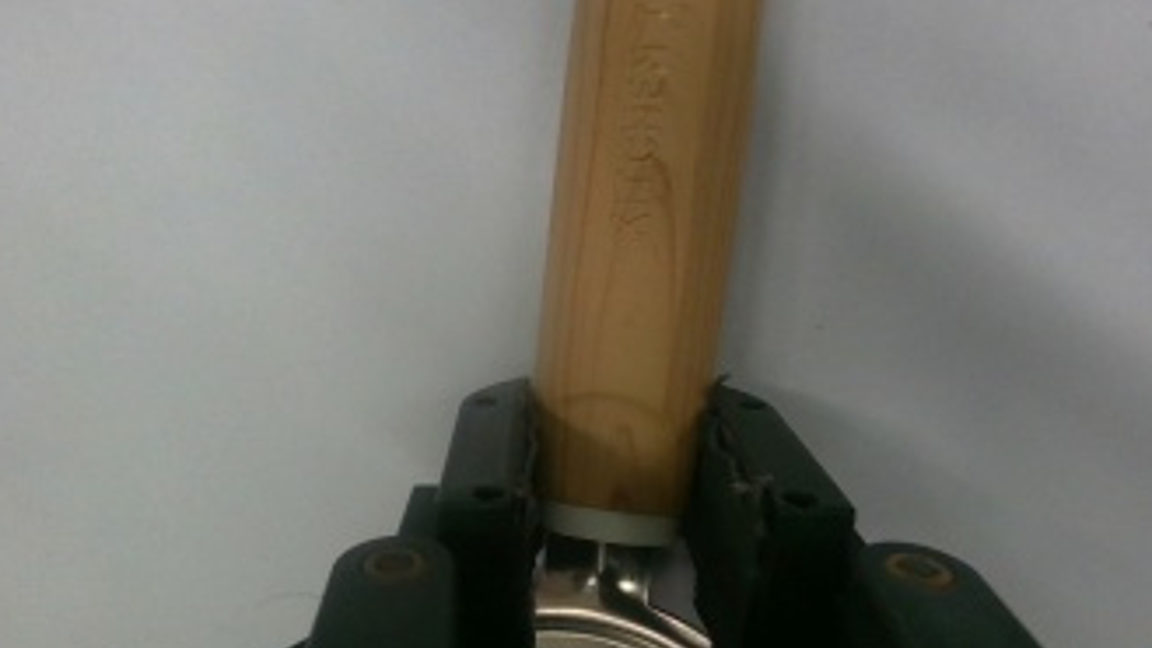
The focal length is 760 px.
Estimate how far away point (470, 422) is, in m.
0.088
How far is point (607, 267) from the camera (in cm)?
8.5
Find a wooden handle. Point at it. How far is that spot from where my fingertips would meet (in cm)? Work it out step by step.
Where the fingertips would meet: at (594, 457), depth ~ 11.2 cm
Wooden handle: at (656, 106), depth ~ 8.1 cm
Forward = object depth - fingertip depth = 8.1 - 11.2 = -3.1 cm
Right of the fingertips ~ 0.4 cm
Down from the fingertips ~ -3.9 cm
Straight-line distance = sqrt(forward**2 + right**2 + down**2) = sqrt((-3.1)**2 + 0.4**2 + (-3.9)**2) = 5.0 cm
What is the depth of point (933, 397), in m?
0.109
